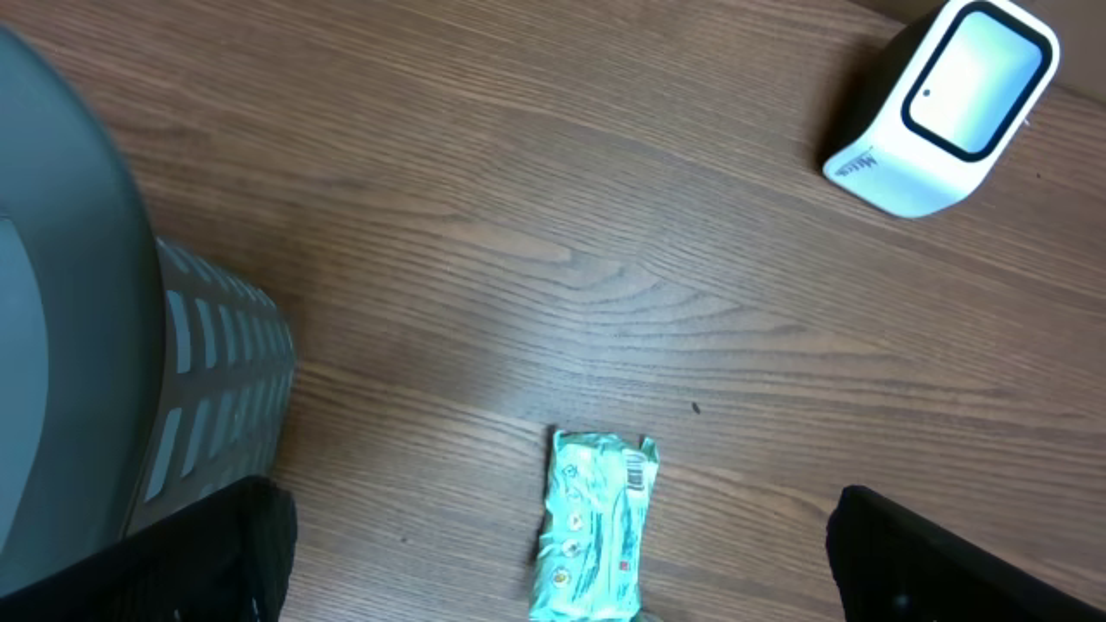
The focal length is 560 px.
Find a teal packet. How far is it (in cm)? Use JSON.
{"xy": [600, 469], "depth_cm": 37.1}
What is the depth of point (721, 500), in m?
0.408
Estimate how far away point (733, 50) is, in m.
0.421
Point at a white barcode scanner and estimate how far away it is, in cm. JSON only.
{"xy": [965, 68], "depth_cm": 35.7}
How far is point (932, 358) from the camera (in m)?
0.439
